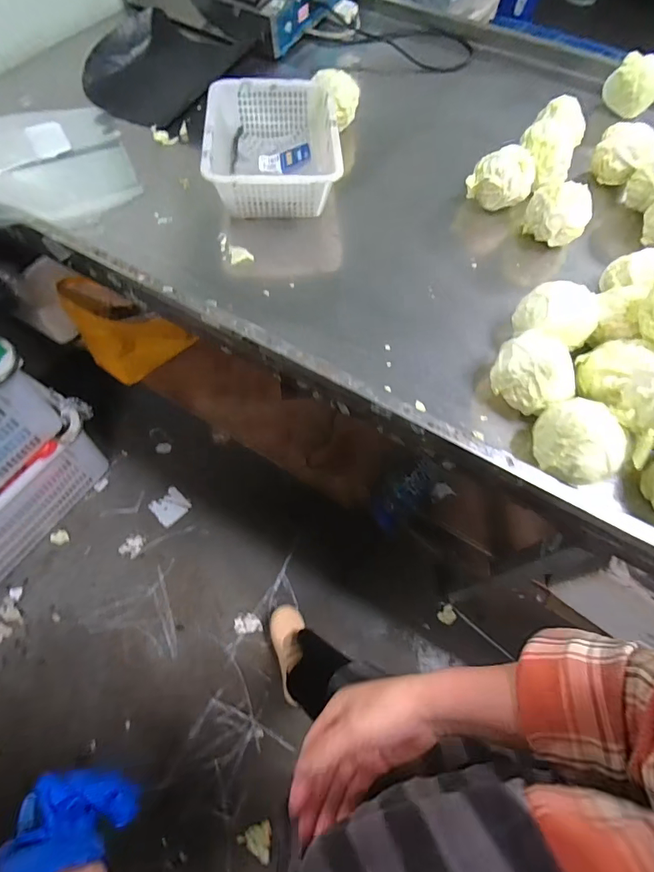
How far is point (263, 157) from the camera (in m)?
0.754
